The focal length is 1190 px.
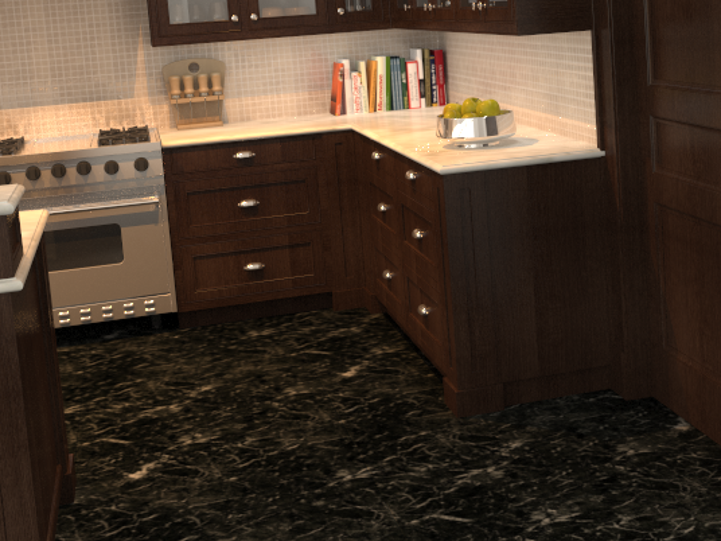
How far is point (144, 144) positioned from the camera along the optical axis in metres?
5.51

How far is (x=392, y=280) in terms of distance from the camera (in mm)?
5346

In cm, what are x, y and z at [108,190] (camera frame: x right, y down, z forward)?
(-115, -37, 558)

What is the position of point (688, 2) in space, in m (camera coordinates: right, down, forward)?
(1.03, -0.84, 3.62)

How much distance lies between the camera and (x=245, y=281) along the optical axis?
582cm

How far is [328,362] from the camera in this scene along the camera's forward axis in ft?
16.7

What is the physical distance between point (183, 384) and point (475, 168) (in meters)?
1.63

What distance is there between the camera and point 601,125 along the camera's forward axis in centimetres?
420

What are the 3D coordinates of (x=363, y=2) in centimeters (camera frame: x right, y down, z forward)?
(1, -136, 594)

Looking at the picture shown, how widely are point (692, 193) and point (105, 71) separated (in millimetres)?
3380

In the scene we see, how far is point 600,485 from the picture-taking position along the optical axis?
3642 mm

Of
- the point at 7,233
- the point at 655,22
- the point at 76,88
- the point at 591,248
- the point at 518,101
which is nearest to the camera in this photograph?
the point at 7,233

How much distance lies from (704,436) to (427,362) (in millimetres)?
1372

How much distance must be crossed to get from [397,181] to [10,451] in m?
2.29

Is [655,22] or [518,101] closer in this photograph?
[655,22]

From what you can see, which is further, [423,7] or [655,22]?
[423,7]

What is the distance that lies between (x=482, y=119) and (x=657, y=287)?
91 centimetres

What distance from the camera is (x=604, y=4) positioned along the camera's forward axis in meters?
4.03

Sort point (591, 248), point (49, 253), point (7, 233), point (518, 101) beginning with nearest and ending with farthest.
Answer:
1. point (7, 233)
2. point (591, 248)
3. point (518, 101)
4. point (49, 253)

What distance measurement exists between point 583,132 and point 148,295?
235cm

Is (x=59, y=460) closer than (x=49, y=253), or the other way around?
(x=59, y=460)

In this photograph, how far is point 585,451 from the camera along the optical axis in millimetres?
3900

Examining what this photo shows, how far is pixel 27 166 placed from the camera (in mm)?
5460
